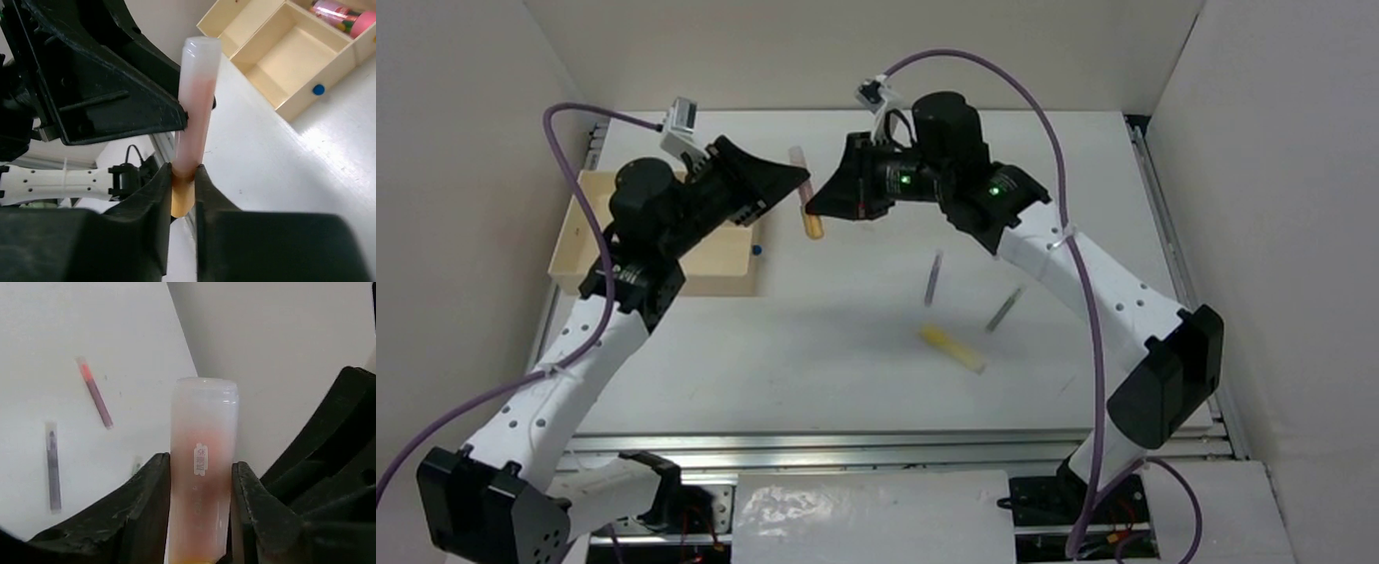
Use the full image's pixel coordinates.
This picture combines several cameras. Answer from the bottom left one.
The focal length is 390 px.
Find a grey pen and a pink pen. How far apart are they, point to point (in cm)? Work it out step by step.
Grey pen: pixel (51, 468), depth ~ 48.7 cm
Pink pen: pixel (95, 392), depth ~ 59.2 cm
Offset across the image ~ 10.6 cm
Depth offset = 59.2 - 48.7 = 10.5 cm
Straight-line distance = sqrt(offset across the image**2 + depth offset**2) = sqrt(10.6**2 + 10.5**2) = 14.9 cm
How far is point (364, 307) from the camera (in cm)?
74.1
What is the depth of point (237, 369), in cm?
88.9
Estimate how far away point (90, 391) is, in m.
0.59
